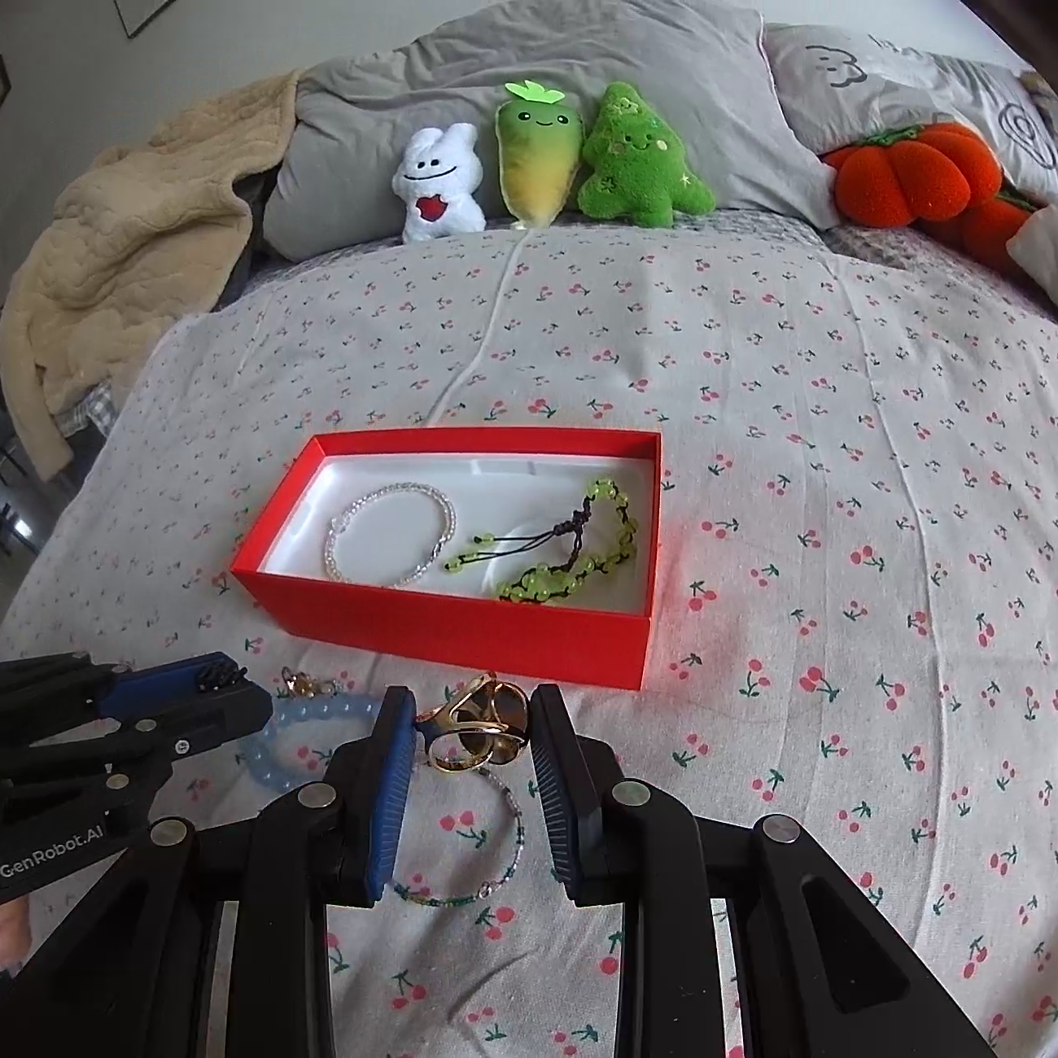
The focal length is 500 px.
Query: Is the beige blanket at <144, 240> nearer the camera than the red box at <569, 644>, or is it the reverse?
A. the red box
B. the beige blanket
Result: A
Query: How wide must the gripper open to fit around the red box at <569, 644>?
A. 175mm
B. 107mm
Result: B
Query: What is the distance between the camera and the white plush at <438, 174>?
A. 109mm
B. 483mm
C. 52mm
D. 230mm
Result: B
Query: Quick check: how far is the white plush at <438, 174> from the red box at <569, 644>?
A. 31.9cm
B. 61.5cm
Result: B
